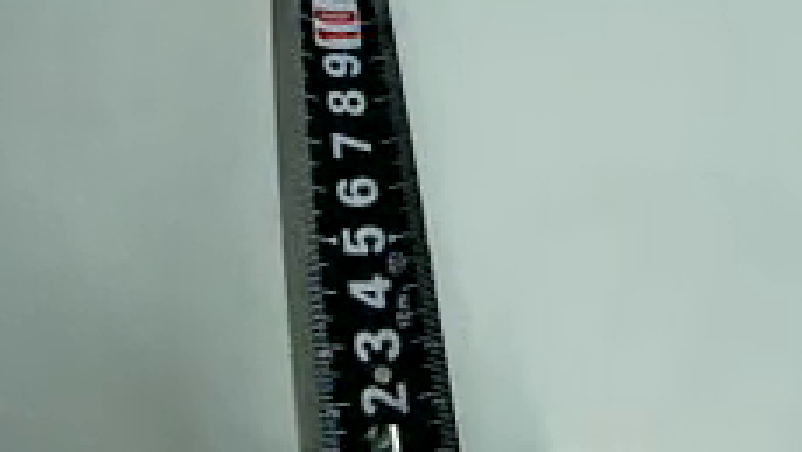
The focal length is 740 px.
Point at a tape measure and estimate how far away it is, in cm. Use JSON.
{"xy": [369, 334], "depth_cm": 13.2}
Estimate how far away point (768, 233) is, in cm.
15.4
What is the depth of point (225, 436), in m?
0.133
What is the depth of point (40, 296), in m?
0.144
